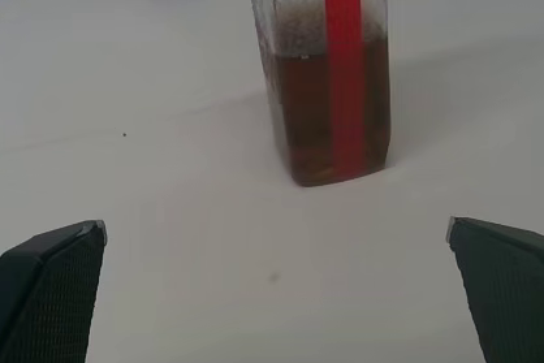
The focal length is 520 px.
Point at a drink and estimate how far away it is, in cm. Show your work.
Position in the image: (324, 115)
Endpoints: (256, 32), (388, 23)
Apparent size = √((388 - 256)² + (32 - 23)²) = 132 px
Physical size ≈ 4.8 cm
Distance from the camera = focal length × physical size / apparent size = 520 × 4.8 / 132 = 18.9 cm
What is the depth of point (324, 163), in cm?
20.6
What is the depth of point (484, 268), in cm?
8.9
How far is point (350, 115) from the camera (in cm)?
19.7
